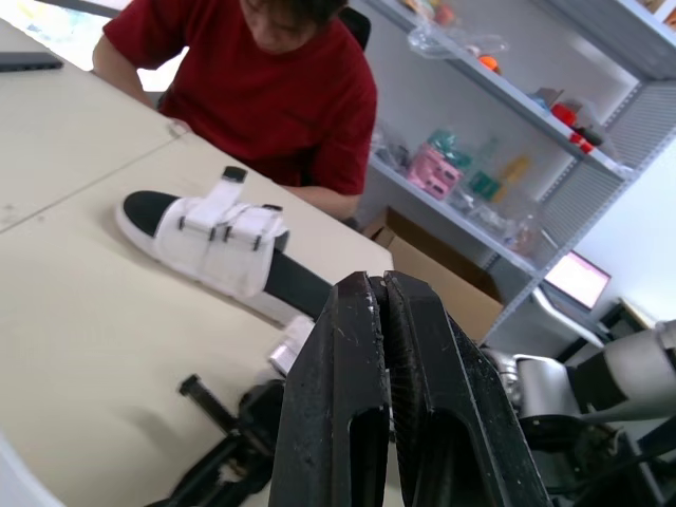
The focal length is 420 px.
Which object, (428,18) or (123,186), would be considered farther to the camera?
(428,18)

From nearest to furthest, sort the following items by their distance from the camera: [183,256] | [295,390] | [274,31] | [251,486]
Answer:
[295,390], [251,486], [183,256], [274,31]

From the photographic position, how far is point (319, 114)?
86.1 centimetres

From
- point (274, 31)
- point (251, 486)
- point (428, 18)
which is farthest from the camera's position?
point (428, 18)

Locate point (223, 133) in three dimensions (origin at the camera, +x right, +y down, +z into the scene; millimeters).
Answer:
(-245, -249, 876)

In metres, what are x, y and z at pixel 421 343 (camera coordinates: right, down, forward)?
(0.013, 0.015, 0.068)

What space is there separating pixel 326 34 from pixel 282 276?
0.594 meters

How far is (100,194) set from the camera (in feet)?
1.365

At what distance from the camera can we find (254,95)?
842 millimetres

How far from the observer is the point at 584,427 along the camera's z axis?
1.090ft

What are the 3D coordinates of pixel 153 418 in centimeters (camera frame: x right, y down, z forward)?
(-12.1, 10.9, 26.7)

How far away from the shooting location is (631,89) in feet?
4.975

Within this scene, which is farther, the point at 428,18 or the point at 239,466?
the point at 428,18

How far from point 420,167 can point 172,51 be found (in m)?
0.920

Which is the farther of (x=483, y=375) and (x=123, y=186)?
(x=123, y=186)

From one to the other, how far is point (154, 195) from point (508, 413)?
42.4 cm

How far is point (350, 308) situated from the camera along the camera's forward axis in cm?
7.5

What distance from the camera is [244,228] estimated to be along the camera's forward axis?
38.1 cm

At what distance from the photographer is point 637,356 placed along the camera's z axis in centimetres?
31.8

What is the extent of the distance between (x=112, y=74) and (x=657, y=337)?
969mm

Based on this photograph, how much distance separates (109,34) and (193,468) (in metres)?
0.891

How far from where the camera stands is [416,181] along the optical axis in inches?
59.81
